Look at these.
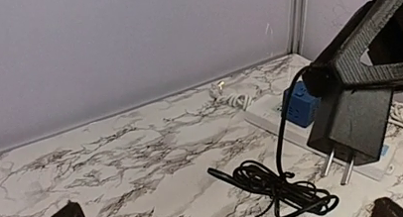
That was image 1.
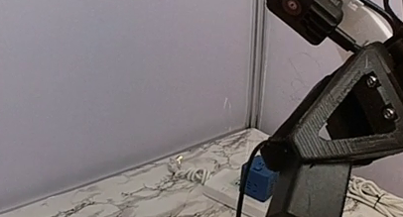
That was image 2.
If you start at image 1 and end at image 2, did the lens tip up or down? up
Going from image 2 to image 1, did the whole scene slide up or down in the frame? up
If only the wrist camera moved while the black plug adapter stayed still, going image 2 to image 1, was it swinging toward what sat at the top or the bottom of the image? the bottom
